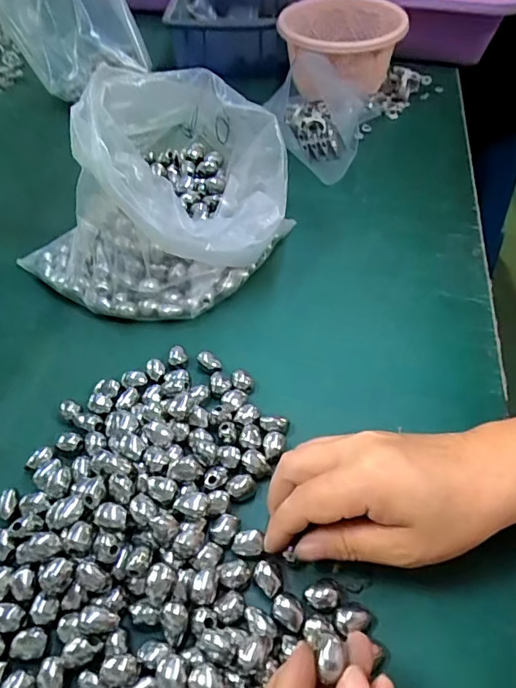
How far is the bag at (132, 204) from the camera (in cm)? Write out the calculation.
Edge pixels: (17, 259), (265, 259)
Physical span ≈ 20.6 cm
Span in pixels = 265 − 17 = 248 px
Focal length ≈ 510 px
Depth = focal length × physical span / span in pixels = 510 × 20.6 / 248 = 42.4 cm
